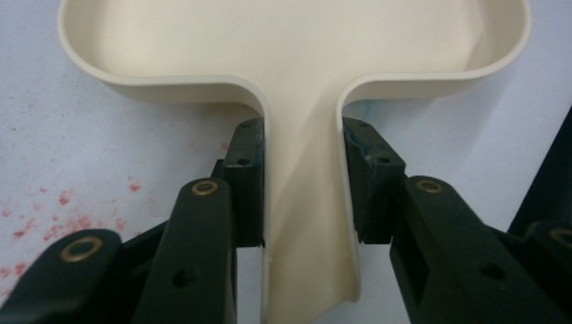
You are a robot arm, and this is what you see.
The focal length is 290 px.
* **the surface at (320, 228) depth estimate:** 9.7 cm.
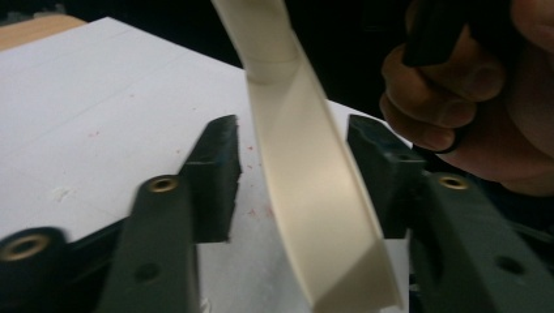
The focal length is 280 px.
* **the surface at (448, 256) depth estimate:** 6.4 cm.
